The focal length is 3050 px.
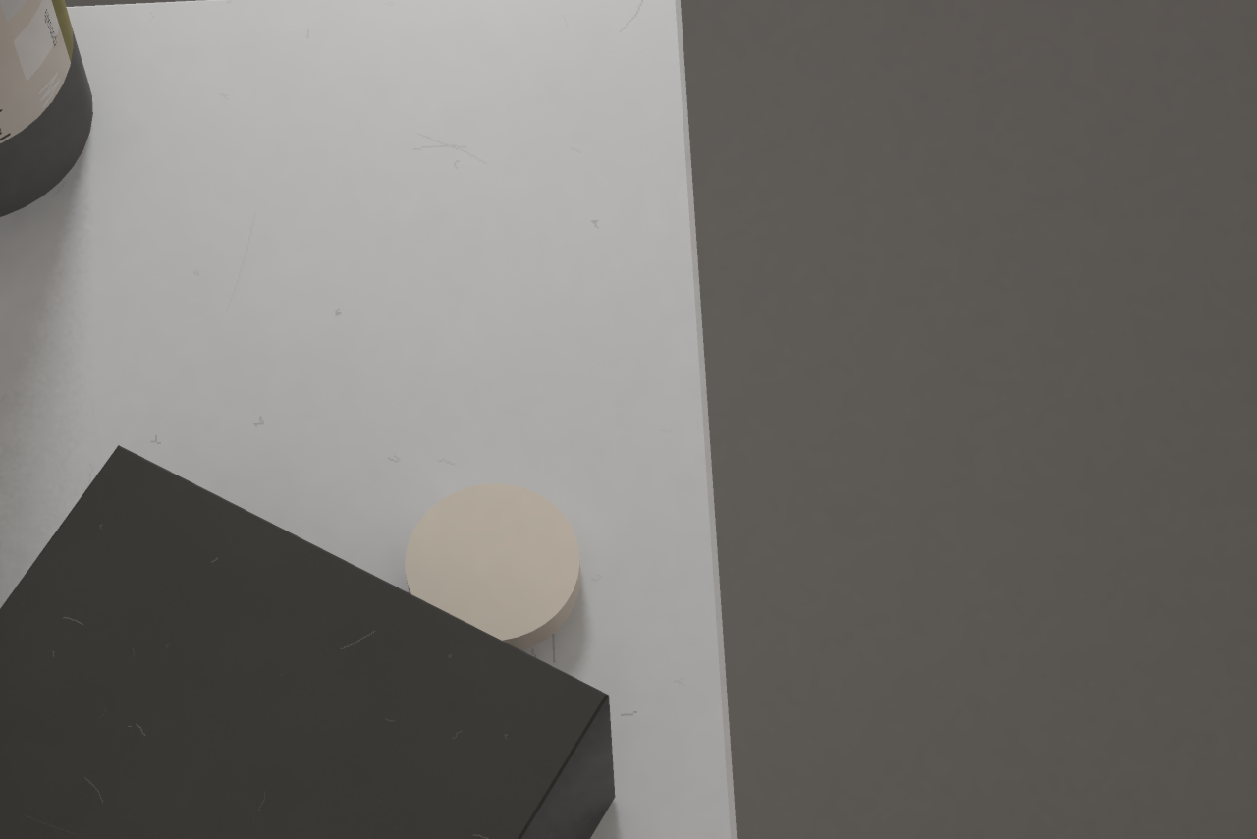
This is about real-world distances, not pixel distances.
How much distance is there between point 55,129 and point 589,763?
0.31 meters

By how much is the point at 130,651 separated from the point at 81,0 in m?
1.31

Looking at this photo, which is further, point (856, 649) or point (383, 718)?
point (856, 649)

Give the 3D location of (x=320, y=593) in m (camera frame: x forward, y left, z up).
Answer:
(0.895, 0.090, -0.051)

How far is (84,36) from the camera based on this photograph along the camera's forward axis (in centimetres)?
109.3

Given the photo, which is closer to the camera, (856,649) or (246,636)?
(246,636)

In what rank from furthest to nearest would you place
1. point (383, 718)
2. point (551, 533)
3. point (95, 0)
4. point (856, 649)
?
point (95, 0) > point (856, 649) > point (551, 533) > point (383, 718)

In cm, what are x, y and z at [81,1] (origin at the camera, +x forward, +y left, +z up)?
(212.8, 38.2, 29.2)

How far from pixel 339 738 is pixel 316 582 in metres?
0.05

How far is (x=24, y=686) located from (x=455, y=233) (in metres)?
0.25

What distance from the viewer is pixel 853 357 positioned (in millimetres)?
1979

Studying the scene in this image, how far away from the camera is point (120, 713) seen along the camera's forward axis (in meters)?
0.88

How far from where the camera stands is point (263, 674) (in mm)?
883

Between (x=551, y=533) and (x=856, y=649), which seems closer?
(x=551, y=533)

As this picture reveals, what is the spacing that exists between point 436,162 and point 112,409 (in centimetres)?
14.4

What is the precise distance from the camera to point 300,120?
1074 millimetres

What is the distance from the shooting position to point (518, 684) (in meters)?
0.88

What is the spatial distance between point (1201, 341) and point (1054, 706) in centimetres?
28.0

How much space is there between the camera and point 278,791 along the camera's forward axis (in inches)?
34.08

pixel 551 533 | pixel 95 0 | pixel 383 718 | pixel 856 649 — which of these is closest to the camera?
pixel 383 718

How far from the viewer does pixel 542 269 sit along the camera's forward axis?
3.419 feet

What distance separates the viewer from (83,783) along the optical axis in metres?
0.87

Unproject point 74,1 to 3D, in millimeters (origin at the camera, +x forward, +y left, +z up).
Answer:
(2128, 387, 292)
